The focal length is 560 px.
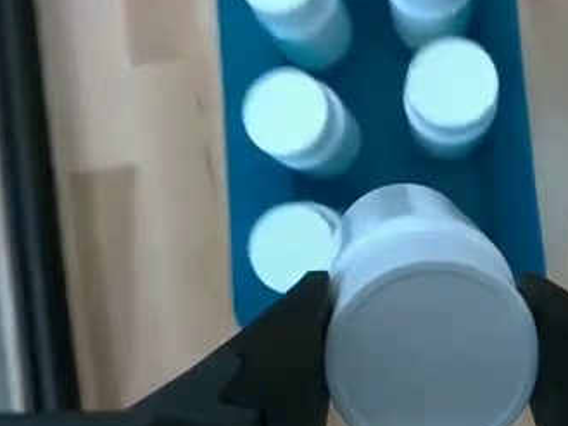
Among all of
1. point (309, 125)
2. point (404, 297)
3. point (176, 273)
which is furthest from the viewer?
point (176, 273)

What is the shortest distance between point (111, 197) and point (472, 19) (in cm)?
21.6

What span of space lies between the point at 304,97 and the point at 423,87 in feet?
0.158

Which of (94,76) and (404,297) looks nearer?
(404,297)

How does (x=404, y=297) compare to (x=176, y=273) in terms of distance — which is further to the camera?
(x=176, y=273)

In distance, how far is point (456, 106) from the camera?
0.692ft

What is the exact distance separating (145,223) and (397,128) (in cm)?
14.8

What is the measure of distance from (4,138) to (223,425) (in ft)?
1.089

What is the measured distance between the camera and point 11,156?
0.339 m

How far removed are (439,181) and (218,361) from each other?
229 mm

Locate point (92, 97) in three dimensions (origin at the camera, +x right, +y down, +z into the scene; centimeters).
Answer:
(-10.7, -6.6, 33.8)

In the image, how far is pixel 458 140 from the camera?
231 millimetres

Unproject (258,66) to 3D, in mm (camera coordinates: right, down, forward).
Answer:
(-11, -67, 259)

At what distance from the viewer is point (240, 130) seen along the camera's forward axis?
0.809ft

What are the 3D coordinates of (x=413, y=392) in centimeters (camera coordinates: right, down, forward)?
(2.1, 3.0, 9.1)

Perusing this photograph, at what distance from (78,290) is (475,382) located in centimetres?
28.5

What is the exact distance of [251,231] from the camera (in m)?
0.242

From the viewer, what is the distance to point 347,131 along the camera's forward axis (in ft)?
0.839

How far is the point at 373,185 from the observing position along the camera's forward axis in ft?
0.952

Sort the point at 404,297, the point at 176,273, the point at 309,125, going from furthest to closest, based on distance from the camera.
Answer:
the point at 176,273 > the point at 309,125 > the point at 404,297

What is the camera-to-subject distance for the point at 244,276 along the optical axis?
0.240 m

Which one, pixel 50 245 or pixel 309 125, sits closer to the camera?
pixel 309 125

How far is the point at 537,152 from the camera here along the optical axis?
26.8 centimetres
